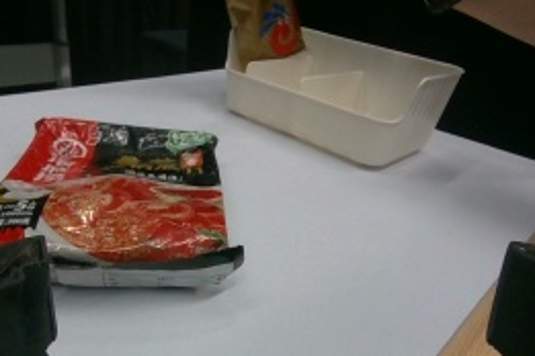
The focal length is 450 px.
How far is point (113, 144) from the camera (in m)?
0.37
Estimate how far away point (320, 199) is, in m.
0.38
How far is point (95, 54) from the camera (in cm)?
236.5
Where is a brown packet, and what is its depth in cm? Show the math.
Location: (265, 19)
Edges: (235, 32), (297, 21)
Size in the image = sqrt((297 - 235)**2 + (32 - 21)**2) = 63 px
Real size ~ 7.6 cm
Distance from the camera = focal length * real size / size in the image = 450 * 7.6 / 63 = 54.3 cm
